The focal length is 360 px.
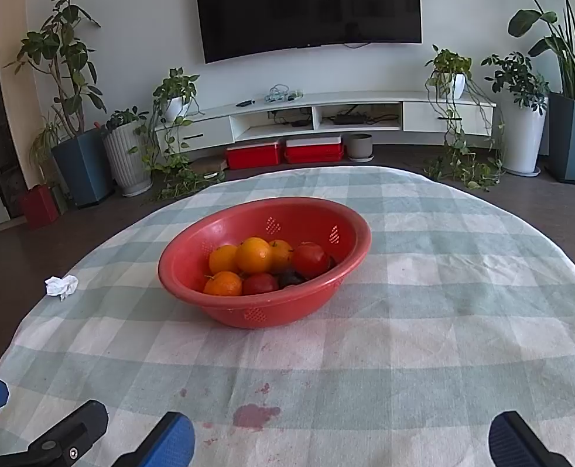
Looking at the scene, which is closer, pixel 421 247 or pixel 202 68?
pixel 421 247

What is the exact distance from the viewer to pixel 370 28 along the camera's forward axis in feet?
6.299

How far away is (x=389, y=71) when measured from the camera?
6.811 feet

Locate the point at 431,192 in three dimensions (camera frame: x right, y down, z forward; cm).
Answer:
(21.9, -7.1, 52.4)

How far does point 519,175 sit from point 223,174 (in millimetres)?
1820

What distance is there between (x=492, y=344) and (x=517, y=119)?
6.449 ft

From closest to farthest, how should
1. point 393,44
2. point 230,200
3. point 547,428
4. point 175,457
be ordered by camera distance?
point 175,457 → point 547,428 → point 230,200 → point 393,44

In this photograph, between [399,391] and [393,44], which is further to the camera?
[393,44]

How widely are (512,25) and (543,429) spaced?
6.242ft

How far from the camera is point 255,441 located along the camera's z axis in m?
0.209

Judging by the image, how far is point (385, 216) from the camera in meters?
0.465

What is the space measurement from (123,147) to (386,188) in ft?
7.013

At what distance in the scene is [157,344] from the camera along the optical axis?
12.22 inches

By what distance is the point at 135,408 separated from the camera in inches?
9.70

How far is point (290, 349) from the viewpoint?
28.0 cm

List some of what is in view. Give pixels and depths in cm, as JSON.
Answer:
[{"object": "pale green-and-white checked cloth", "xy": [427, 374], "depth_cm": 23.4}]

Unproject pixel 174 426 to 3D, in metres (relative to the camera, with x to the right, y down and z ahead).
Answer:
(-0.036, 0.055, 0.092)

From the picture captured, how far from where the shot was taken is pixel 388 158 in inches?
84.48
